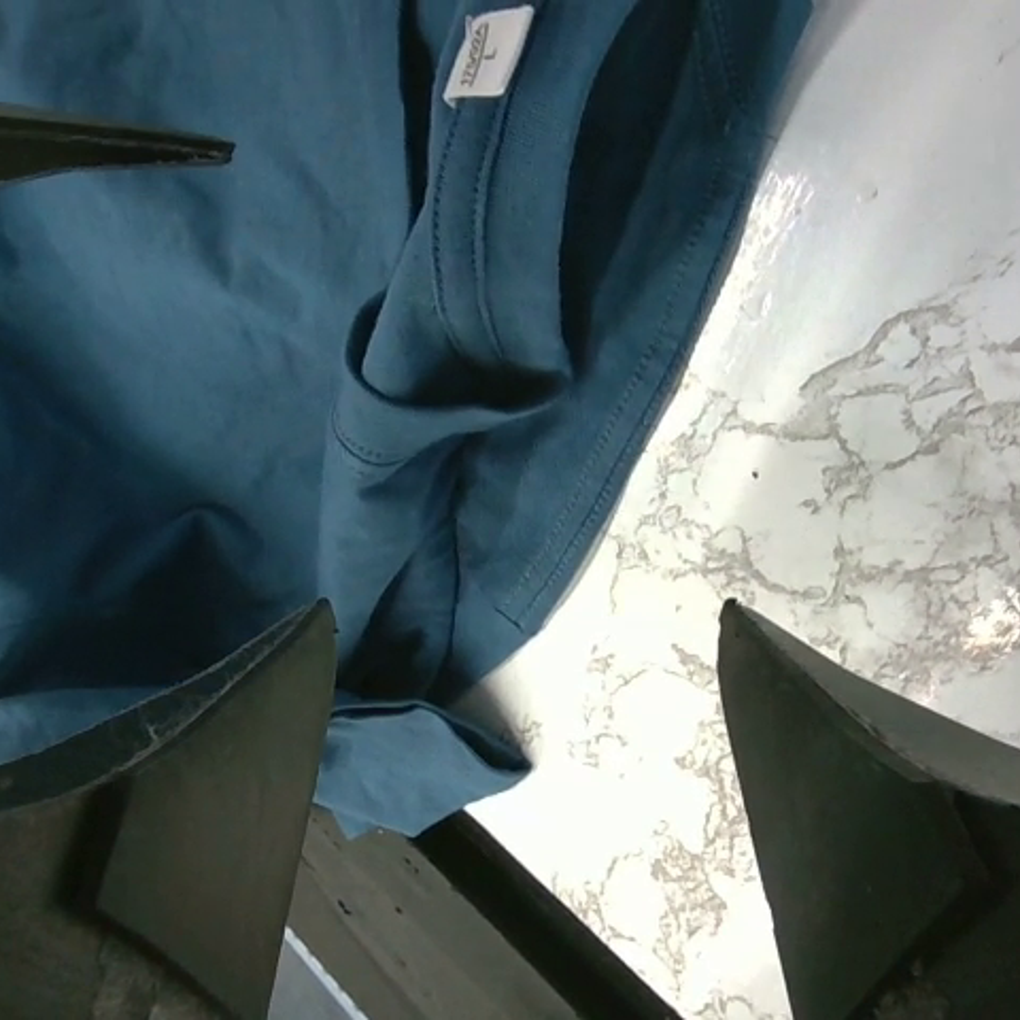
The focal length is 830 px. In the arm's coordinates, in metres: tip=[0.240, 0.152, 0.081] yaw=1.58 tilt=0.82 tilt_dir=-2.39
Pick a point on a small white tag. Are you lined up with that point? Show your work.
Small white tag: pixel (494, 37)
Where the gripper would land if lowered straight down: (700, 525)
Gap right in the picture ≈ -0.015 m
Gap up in the picture ≈ 0.100 m
Picture right, in the arm's axes = (cos(yaw), sin(yaw)) = (cos(1.58), sin(1.58)) = (-0.009, 1.000)
Picture up, in the arm's axes = (-sin(yaw), cos(yaw)) = (-1.000, -0.009)
Move = gap right · picture right + gap up · picture up = -0.015 · (-0.009, 1.000) + 0.100 · (-1.000, -0.009) = (-0.100, -0.016) m
Target = tip + move = (0.240, 0.152) + (-0.100, -0.016) = (0.140, 0.136) m
Length of the move = √((-0.100)² + (-0.016)²) = 0.101 m
Lined up (within 0.02 m)? 0.101 ≥ 0.02, so no
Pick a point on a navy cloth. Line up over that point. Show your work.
Navy cloth: pixel (358, 366)
Where the gripper would land if lowered straight down: (700, 525)
Gap right in the picture ≈ -0.062 m
Gap up in the picture ≈ 0.041 m
Picture right, in the arm's axes = (cos(yaw), sin(yaw)) = (cos(1.58), sin(1.58)) = (-0.009, 1.000)
Picture up, in the arm's axes = (-sin(yaw), cos(yaw)) = (-1.000, -0.009)
Move = gap right · picture right + gap up · picture up = -0.062 · (-0.009, 1.000) + 0.041 · (-1.000, -0.009) = (-0.040, -0.062) m
Target = tip + move = (0.240, 0.152) + (-0.040, -0.062) = (0.200, 0.090) m
Length of the move = √((-0.040)² + (-0.062)²) = 0.074 m
Lined up before the move (within 0.02 m)? 0.074 ≥ 0.02, so no
